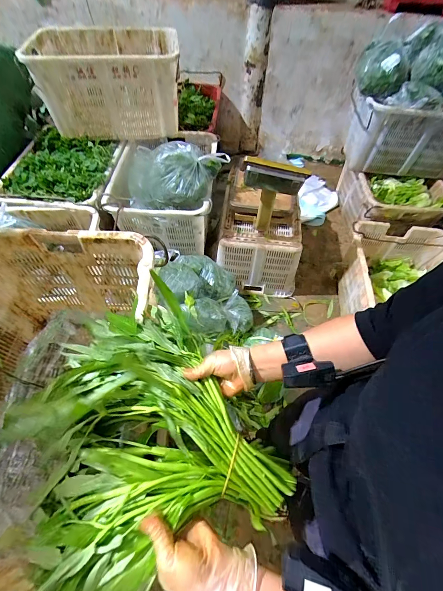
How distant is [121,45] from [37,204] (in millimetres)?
958

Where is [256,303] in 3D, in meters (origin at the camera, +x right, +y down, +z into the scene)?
(0.192, 0.046, 1.528)

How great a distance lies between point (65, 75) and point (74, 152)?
306mm

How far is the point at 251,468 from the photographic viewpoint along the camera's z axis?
39.0 cm

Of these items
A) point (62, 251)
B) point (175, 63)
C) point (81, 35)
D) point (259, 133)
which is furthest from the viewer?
point (259, 133)

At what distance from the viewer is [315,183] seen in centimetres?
218.8

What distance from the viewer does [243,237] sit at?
1332 mm

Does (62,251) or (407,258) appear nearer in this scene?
(62,251)

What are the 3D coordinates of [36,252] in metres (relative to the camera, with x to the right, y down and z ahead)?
(-0.459, -0.108, 0.692)

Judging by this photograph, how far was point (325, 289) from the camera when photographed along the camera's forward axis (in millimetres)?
1655

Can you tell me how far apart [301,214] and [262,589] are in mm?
2011

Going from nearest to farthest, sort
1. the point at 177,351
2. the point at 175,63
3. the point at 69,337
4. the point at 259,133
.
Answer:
the point at 177,351, the point at 69,337, the point at 175,63, the point at 259,133

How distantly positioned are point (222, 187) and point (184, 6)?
97.2 cm

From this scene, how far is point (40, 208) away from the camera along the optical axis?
1.182 m

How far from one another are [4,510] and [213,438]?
0.622m

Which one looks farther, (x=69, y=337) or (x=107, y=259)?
(x=69, y=337)

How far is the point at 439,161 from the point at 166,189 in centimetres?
162.5

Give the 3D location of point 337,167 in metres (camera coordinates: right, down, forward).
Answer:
(0.986, -1.083, 2.363)

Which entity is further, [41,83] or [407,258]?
[407,258]

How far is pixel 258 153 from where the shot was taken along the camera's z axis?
2157 millimetres

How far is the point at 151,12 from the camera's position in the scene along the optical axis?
1713 mm

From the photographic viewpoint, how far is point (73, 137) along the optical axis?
4.625 ft

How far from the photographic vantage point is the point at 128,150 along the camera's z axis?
1438 mm
